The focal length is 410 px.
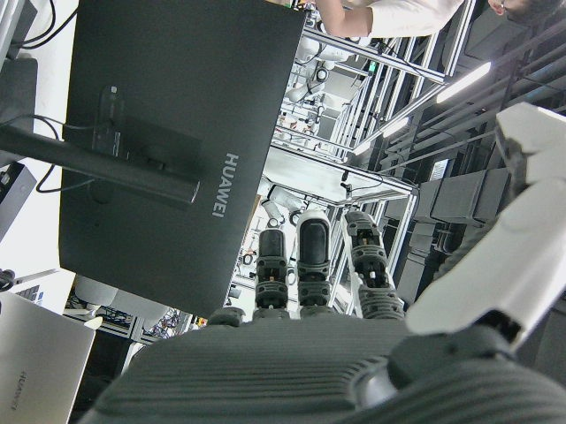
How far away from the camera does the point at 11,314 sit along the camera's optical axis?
65.5cm

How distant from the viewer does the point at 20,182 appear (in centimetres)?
61.3

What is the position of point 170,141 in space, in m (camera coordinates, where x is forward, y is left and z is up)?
(0.595, 0.165, 0.106)

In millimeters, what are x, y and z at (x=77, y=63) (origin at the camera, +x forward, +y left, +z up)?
(578, 292, 215)

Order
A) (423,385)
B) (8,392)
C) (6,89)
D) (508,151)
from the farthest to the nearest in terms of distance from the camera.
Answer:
(8,392), (6,89), (508,151), (423,385)

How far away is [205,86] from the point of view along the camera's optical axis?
55.6 centimetres

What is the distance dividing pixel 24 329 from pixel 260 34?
1.926ft

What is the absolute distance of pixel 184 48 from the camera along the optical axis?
21.36 inches

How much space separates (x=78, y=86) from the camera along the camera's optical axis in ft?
1.943

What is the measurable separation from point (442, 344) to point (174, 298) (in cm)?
67.9

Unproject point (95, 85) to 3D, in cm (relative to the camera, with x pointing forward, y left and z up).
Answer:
(58.9, 27.1, 18.7)

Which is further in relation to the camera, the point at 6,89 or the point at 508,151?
the point at 6,89

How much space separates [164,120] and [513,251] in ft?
1.878

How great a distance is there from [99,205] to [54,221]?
0.817 ft

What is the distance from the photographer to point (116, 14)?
1.786 ft

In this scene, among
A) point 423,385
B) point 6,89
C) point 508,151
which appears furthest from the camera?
point 6,89

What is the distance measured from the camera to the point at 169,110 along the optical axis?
0.579 metres

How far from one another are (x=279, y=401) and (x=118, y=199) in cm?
63.8

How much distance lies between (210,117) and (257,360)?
1.724 feet

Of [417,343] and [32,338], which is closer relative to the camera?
[417,343]

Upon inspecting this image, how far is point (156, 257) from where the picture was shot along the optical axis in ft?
2.197

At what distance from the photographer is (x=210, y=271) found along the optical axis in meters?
0.660

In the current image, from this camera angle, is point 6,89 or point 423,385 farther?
point 6,89
